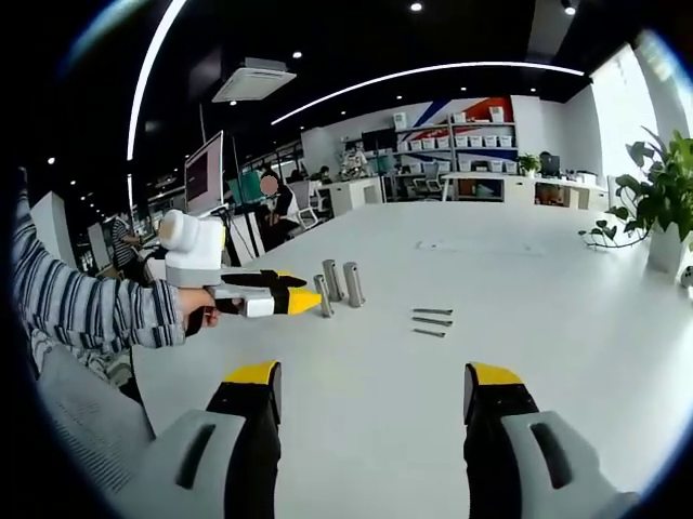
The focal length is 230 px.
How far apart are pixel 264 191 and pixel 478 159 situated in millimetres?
4345

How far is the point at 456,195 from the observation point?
4342 millimetres

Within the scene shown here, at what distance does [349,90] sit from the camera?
341.8 cm

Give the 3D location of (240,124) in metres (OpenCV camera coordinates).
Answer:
(-1.023, -1.198, 1.496)

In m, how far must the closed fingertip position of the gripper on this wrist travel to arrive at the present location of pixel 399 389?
0.09

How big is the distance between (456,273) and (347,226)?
48.9 cm

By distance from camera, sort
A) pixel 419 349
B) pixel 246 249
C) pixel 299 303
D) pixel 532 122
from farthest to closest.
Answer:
pixel 532 122
pixel 246 249
pixel 299 303
pixel 419 349

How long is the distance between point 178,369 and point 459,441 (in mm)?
354

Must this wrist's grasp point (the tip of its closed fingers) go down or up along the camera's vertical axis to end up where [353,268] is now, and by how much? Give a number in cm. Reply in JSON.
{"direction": "up", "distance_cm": 5.6}

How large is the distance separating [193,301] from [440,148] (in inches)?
208.05

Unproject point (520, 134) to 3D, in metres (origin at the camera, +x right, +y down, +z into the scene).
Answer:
(3.383, -2.764, 3.390)

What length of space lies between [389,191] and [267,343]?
522.9 centimetres

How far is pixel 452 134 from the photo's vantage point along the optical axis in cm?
410.4

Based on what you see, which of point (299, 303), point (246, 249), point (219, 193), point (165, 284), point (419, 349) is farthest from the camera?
point (246, 249)

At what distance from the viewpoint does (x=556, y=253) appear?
0.36 metres

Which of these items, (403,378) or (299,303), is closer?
(403,378)

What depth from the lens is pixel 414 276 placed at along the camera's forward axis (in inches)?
15.38

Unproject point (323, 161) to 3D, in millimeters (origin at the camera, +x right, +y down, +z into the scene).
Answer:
(-971, -2685, 5493)

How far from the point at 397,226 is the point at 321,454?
637mm

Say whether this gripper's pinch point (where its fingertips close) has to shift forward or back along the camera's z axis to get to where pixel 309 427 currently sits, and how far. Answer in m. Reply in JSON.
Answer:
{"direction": "forward", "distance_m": 0.035}

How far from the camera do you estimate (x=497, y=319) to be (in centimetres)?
24.6

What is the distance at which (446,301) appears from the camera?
0.31 m

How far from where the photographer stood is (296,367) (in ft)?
0.77

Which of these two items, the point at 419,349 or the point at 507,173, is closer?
the point at 419,349

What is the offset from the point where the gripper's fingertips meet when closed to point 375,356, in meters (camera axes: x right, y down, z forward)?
(0.012, 0.038, 0.110)

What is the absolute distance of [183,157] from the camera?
150.95 inches

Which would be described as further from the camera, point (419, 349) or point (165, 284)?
point (419, 349)
